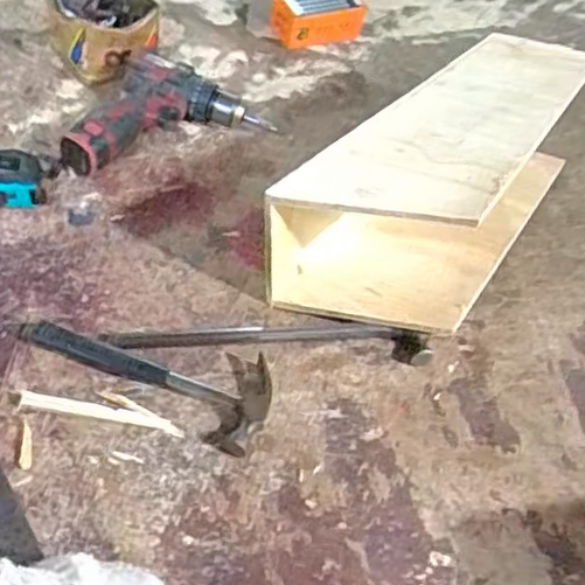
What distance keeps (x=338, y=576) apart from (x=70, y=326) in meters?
0.328

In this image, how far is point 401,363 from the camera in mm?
711

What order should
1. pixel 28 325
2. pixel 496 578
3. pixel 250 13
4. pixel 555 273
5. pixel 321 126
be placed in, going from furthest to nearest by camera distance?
pixel 250 13
pixel 321 126
pixel 555 273
pixel 28 325
pixel 496 578

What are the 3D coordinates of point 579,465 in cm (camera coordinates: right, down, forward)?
(25.0, 15.2, 67.3)

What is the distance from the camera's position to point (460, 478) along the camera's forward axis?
0.646m

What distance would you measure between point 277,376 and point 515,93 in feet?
1.144

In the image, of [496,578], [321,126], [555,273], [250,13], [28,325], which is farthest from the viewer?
[250,13]

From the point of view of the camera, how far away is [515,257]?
0.806 m

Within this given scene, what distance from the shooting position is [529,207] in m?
0.821

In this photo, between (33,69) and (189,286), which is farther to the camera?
(33,69)

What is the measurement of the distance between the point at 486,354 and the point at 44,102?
588 mm

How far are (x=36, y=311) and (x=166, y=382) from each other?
0.148 metres

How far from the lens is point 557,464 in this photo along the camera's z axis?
668 millimetres

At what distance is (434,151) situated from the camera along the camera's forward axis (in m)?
0.679

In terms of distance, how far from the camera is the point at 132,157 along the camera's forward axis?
33.45 inches

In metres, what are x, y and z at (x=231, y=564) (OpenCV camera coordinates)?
(-0.047, 0.213, 0.576)

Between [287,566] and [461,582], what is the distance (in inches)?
5.41

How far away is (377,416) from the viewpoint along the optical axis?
2.221ft

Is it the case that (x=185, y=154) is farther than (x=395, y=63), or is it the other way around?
(x=395, y=63)

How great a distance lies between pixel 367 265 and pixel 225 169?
20.8 centimetres

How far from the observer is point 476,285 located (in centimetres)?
75.2

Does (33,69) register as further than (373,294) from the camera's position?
Yes

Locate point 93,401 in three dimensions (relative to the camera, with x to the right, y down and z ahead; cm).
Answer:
(-17.4, 9.5, 64.3)
